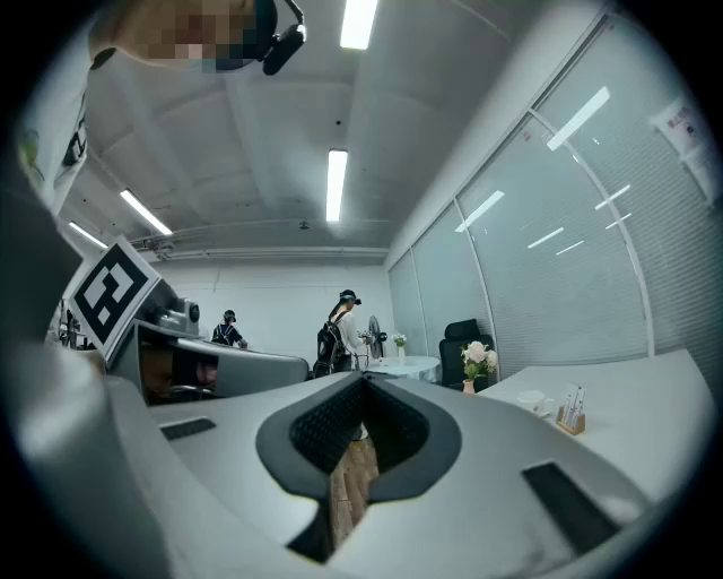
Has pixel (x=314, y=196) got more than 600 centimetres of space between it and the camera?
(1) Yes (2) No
(2)

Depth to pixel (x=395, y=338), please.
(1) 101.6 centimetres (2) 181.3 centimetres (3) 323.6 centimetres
(2)

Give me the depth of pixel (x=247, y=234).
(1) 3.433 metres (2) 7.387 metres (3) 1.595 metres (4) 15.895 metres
(1)

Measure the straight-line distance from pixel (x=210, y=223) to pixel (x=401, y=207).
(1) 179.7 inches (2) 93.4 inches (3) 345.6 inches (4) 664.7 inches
(1)

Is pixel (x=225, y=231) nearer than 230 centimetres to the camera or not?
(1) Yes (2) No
(2)

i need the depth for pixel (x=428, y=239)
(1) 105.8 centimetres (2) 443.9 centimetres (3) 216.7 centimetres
(3)

